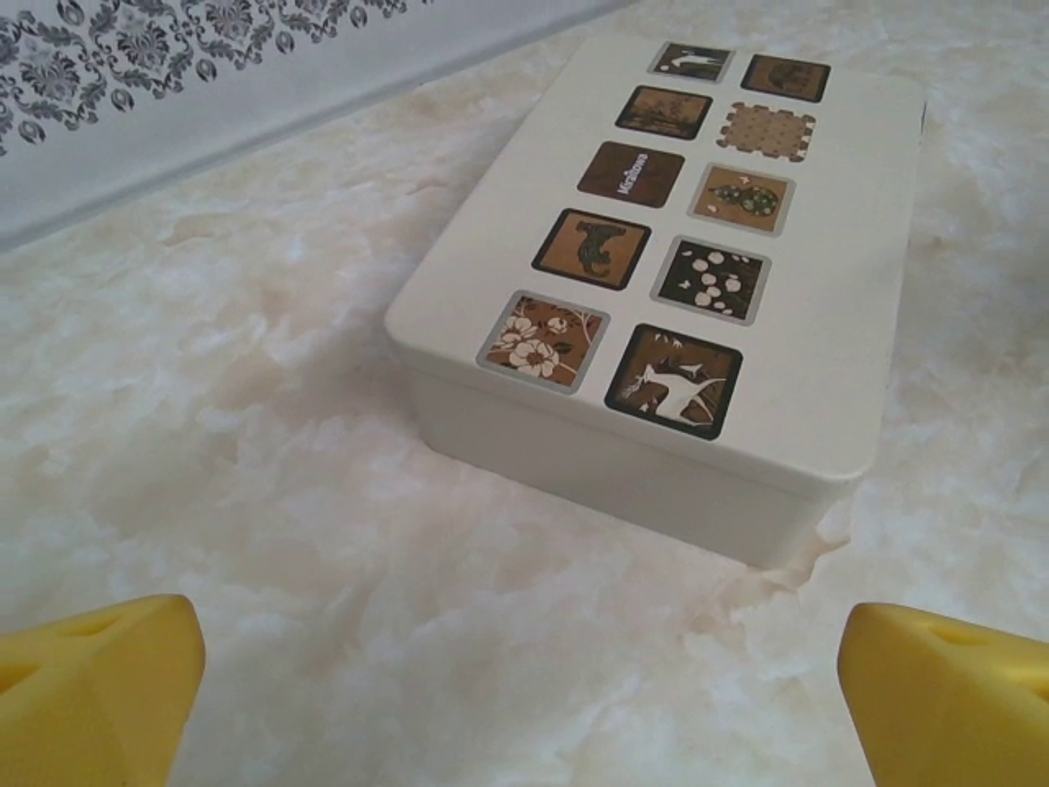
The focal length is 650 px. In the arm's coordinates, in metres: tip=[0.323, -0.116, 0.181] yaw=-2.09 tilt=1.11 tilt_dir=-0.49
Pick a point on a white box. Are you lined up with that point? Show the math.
White box: at (828, 313)
Going straight down, the gripper lands at: (540, 785)
Error right in the image: about 0.108 m
Error up in the image: about 0.139 m
Image right, in the arm's axes = (cos(yaw), sin(yaw)) = (cos(-2.09), sin(-2.09)) = (-0.496, -0.868)
Image up, in the arm's axes = (-sin(yaw), cos(yaw)) = (0.868, -0.496)
Move = error right * image right + error up * image up = 0.108 * (-0.496, -0.868) + 0.139 * (0.868, -0.496) = (0.067, -0.163) m
Goal = tip + move = (0.323, -0.116) + (0.067, -0.163) = (0.390, -0.279) m
Length of the move = sqrt(0.067^2 + (-0.163)^2) = 0.176 m
Lined up (within 0.02 m)? 0.176 >= 0.02, so no
